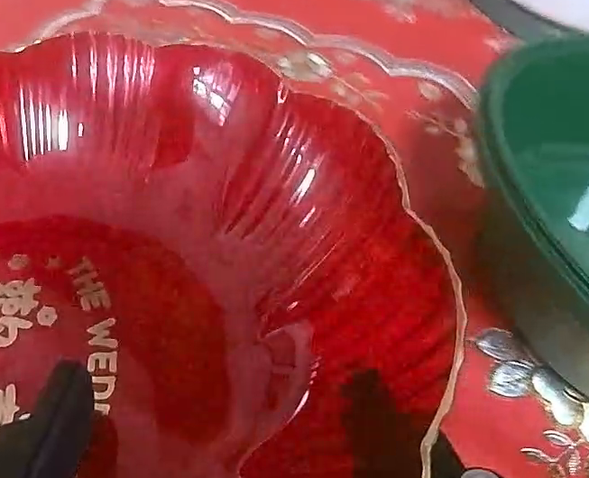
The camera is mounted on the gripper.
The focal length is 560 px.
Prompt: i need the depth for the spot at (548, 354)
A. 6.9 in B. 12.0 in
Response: A

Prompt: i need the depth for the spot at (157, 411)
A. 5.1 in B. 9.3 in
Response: A

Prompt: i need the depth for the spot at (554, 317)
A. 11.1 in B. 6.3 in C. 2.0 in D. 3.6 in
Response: B

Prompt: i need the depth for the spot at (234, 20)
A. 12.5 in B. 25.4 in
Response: A

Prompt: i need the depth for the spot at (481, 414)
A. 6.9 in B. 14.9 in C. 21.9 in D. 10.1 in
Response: A

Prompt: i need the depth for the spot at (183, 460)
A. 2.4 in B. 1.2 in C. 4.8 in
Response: C

